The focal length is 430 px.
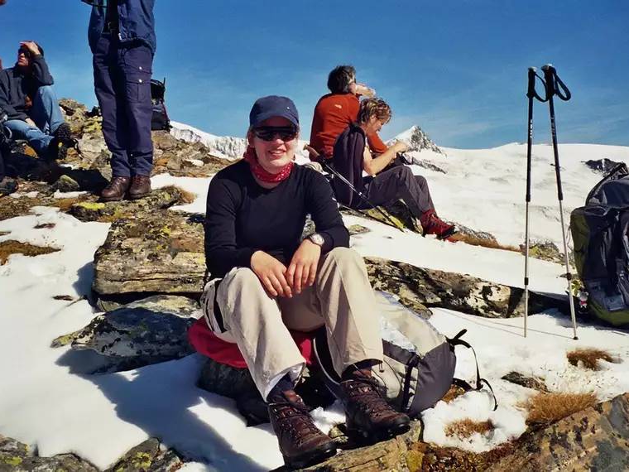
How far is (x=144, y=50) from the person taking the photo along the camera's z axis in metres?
7.26

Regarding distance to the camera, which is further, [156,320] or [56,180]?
[56,180]

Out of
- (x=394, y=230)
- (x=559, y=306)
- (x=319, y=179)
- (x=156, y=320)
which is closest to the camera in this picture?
(x=319, y=179)

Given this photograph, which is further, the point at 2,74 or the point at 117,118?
the point at 2,74

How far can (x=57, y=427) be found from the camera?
9.88 ft

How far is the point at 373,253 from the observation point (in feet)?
23.7

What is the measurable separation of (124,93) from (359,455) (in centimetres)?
694

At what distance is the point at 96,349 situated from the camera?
3926mm

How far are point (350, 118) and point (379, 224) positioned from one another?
236cm

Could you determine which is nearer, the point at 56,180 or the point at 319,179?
the point at 319,179

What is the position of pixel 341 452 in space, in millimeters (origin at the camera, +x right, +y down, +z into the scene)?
(156, 1251, 2490)

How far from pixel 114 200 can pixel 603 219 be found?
769 cm

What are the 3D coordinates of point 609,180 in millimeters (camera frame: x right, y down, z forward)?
(3872, -722, 5649)

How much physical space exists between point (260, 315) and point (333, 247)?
31.9 inches

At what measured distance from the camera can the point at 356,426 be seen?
2683mm

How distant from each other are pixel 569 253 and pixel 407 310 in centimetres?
1026

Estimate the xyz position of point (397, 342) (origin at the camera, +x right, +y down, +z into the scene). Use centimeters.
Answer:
(65, 84, 338)

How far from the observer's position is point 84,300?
5.20m

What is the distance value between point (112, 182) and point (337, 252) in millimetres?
6171

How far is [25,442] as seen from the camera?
2.89m

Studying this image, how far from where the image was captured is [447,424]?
10.6 feet

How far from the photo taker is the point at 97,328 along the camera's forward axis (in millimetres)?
4111

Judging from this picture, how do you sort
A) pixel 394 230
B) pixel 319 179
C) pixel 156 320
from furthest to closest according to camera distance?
pixel 394 230
pixel 156 320
pixel 319 179
